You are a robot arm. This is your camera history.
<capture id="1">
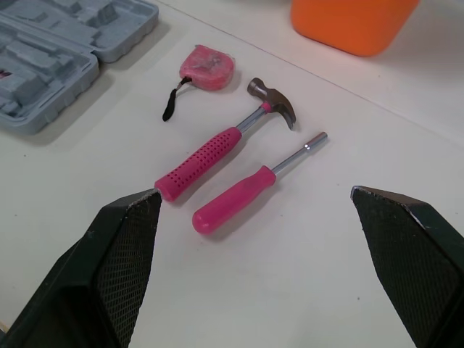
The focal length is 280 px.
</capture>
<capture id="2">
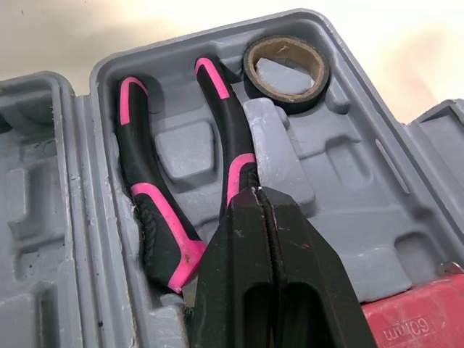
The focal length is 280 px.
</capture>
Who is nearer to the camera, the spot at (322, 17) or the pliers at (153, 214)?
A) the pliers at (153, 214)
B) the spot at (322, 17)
A
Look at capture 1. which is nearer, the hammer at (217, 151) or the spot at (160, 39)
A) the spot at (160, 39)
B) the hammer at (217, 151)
B
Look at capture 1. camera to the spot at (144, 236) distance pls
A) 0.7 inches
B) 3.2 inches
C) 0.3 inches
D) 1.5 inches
B
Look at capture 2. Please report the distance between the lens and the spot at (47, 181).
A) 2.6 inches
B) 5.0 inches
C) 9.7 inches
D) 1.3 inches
B
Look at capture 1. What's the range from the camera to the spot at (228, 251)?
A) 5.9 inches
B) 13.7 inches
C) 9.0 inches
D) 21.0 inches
C
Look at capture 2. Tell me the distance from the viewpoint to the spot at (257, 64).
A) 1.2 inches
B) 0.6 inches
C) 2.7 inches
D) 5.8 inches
D
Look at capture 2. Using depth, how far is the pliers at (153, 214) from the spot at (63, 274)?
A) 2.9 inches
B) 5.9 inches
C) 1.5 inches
C
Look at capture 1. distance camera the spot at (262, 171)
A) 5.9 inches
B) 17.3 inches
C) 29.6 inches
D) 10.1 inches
D
